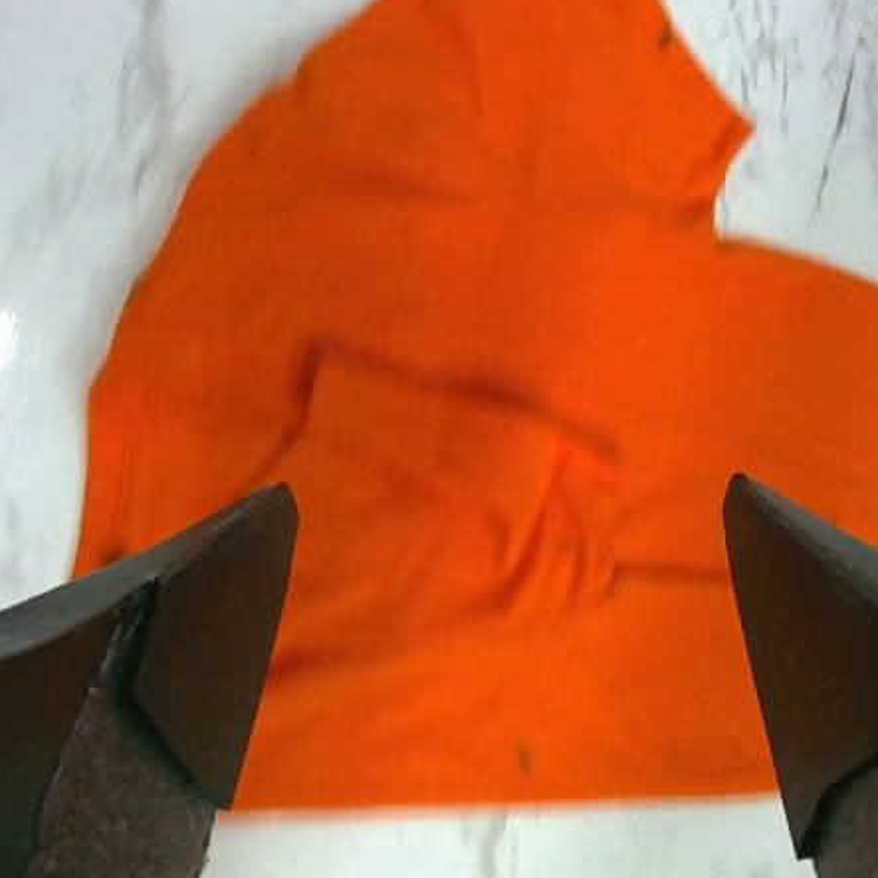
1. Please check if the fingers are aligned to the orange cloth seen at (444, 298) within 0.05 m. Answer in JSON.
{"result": false}
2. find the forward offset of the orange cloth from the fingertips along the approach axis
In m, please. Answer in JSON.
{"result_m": 0.162}
